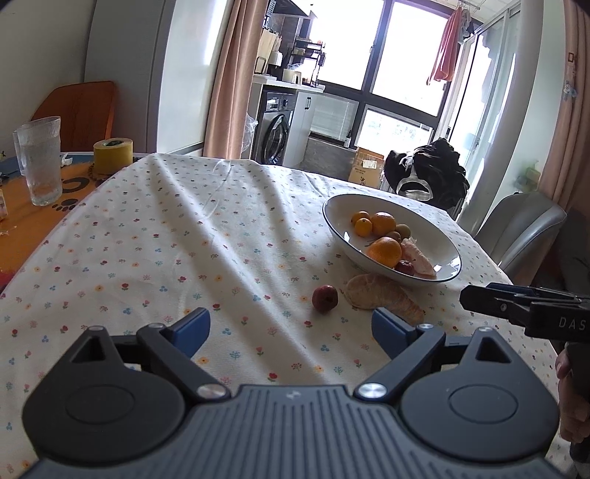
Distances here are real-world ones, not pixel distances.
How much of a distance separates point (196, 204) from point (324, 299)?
22.3cm

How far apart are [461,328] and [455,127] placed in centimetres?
216.3

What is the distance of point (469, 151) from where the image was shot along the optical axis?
139.5 cm

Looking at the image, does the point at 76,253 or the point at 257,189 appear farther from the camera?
the point at 257,189

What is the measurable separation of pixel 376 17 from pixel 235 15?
2.100 metres

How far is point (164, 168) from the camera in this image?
439 mm

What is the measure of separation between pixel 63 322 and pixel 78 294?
0.112ft

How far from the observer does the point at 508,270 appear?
0.804m

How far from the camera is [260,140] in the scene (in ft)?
5.650

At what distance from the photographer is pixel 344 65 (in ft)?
7.940

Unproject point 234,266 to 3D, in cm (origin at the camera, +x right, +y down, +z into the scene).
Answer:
(-5.7, 2.0, 26.8)

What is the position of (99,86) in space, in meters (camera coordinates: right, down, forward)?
(-0.768, -0.635, 0.751)

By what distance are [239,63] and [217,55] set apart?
0.125 m

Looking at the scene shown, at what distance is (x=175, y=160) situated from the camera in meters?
0.503

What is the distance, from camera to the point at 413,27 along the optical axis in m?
1.892

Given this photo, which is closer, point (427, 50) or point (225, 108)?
point (225, 108)

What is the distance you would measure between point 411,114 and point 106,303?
294.5cm

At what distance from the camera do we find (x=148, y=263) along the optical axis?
0.826ft

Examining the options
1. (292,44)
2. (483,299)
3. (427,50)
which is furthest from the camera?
(292,44)

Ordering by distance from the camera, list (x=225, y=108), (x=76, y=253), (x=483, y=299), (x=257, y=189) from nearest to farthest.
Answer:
(x=483, y=299), (x=76, y=253), (x=257, y=189), (x=225, y=108)

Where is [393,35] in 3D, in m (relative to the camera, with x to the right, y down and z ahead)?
(1.027, -2.126, 2.029)

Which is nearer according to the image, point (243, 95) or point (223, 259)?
point (223, 259)

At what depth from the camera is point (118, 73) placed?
756 mm
